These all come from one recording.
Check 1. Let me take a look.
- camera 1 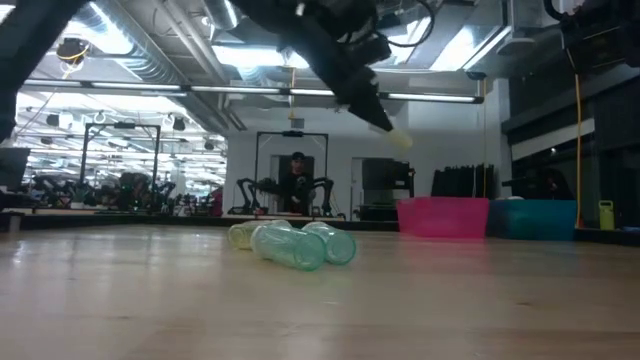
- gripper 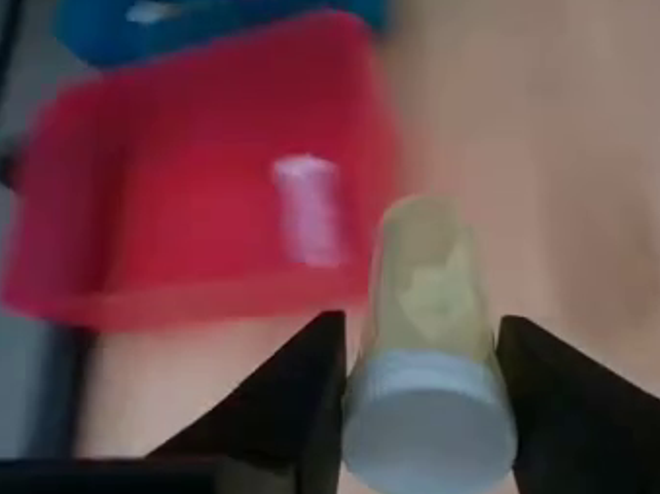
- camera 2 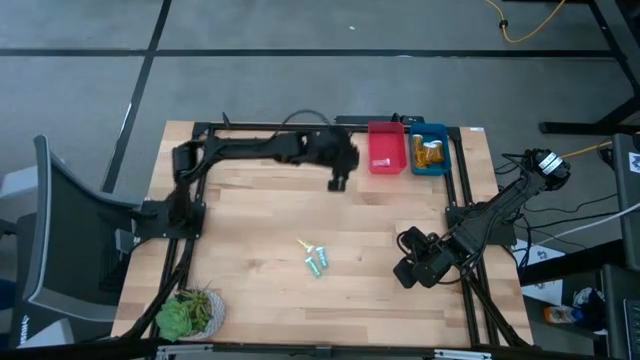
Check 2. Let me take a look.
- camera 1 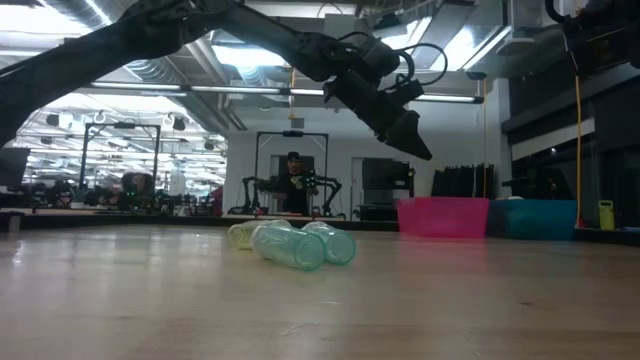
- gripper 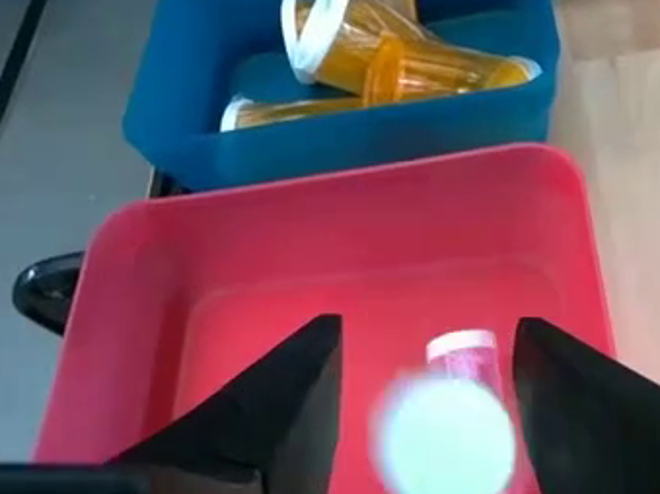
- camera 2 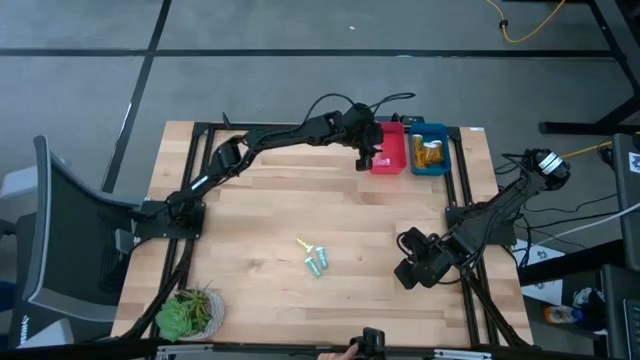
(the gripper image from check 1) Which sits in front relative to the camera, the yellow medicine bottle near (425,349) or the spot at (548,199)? yellow medicine bottle near (425,349)
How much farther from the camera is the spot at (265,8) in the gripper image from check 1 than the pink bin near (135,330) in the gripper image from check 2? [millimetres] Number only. 65
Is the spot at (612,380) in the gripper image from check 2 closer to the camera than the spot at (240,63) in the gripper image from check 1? Yep.
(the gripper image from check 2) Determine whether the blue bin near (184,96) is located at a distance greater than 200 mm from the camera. Yep.
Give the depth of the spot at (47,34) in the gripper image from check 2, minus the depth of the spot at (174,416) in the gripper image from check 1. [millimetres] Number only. 1702
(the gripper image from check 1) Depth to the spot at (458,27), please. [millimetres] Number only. 336
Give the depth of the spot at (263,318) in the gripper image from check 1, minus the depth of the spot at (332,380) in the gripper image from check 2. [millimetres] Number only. 228
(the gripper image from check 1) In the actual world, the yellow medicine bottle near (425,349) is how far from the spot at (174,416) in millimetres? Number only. 261
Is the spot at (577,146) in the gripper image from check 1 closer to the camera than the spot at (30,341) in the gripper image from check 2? Yep.
